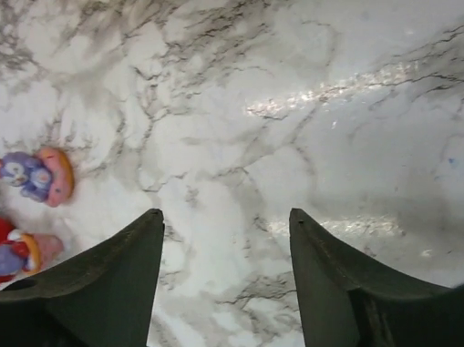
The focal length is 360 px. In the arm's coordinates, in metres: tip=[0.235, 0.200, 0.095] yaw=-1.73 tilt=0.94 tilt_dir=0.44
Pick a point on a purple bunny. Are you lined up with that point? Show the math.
Purple bunny: at (20, 169)
Spot straight below the gripper: (310, 188)
Gap right in the image ~ -0.284 m
Gap up in the image ~ -0.005 m (measured in the arm's xy plane; from this camera angle, the point appears above the landing spot)
Image right, in the arm's axes = (cos(yaw), sin(yaw)) = (cos(-1.73), sin(-1.73)) = (-0.159, -0.987)
Image up, in the arm's axes = (-sin(yaw), cos(yaw)) = (0.987, -0.159)
Move = gap right * image right + gap up * image up = -0.284 * (-0.159, -0.987) + (-0.005) * (0.987, -0.159) = (0.040, 0.281) m
Goal = tip + move = (0.235, 0.200) + (0.040, 0.281) = (0.275, 0.481) m
Length of the move = sqrt(0.040**2 + 0.281**2) = 0.284 m
Lined up (within 0.02 m)? 0.284 >= 0.02, so no
